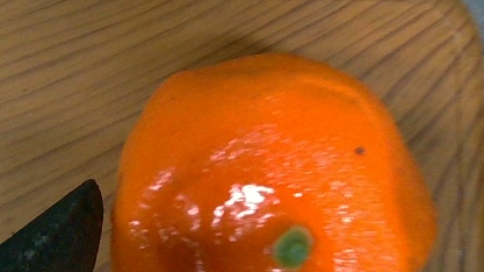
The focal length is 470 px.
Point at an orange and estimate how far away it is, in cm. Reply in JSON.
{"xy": [274, 219], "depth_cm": 8.1}
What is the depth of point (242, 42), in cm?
14.1
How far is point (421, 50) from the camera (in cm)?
14.7
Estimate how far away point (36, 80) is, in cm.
13.4
